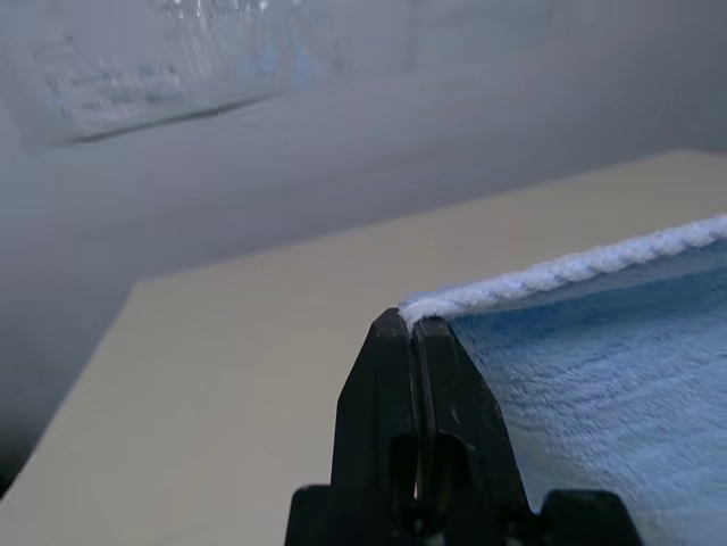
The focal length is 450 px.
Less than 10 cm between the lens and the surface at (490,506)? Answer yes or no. yes
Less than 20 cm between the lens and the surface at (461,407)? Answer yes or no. yes
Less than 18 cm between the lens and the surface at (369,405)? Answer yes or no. yes
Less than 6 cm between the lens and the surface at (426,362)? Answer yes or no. no
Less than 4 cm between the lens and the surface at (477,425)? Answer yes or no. no
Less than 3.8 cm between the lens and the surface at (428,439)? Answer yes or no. no
